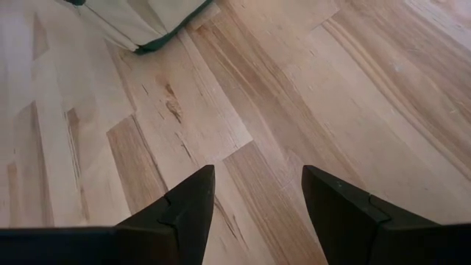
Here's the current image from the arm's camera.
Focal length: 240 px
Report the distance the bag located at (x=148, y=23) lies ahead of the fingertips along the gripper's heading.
16.0 centimeters.
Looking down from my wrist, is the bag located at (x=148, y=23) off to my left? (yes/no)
Yes.
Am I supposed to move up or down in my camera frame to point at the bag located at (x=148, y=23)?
Up.
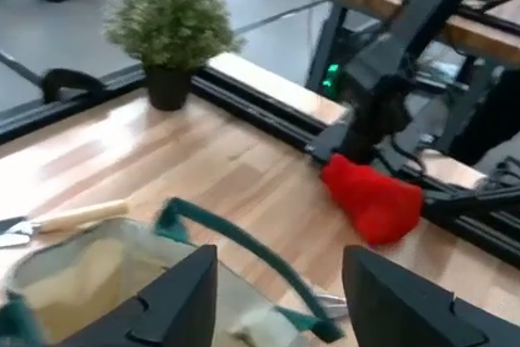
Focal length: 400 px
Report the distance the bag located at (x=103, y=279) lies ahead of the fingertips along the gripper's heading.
16.7 centimeters.
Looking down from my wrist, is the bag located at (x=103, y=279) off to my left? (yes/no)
Yes.
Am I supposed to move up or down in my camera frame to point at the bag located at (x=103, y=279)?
Down.
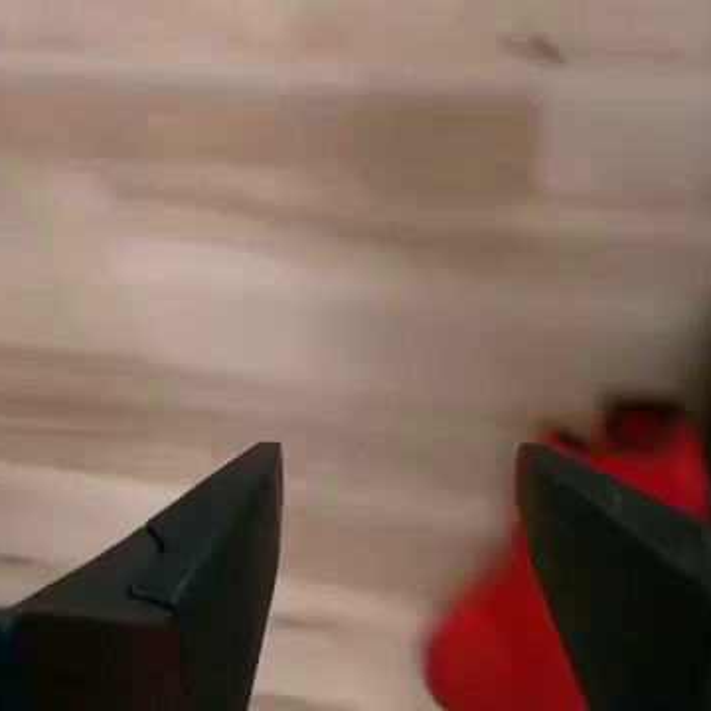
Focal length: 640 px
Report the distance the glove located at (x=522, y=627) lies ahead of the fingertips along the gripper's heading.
7.2 centimeters.
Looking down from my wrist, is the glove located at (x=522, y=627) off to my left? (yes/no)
No.
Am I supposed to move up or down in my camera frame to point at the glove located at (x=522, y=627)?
Down.
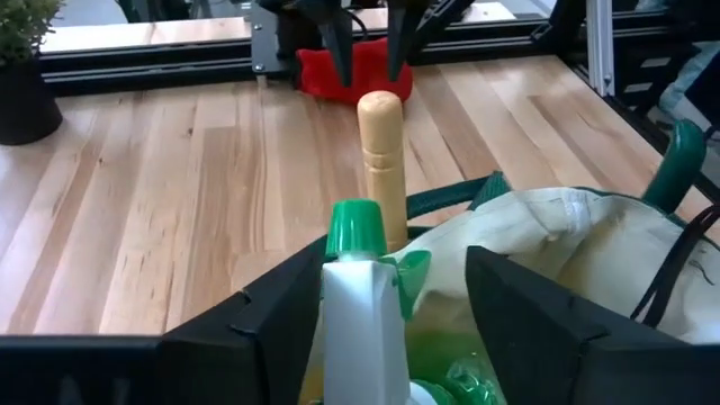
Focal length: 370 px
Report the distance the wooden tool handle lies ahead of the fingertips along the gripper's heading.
4.5 centimeters.
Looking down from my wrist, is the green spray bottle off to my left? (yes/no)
Yes.
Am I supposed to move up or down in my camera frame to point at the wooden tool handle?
Up.
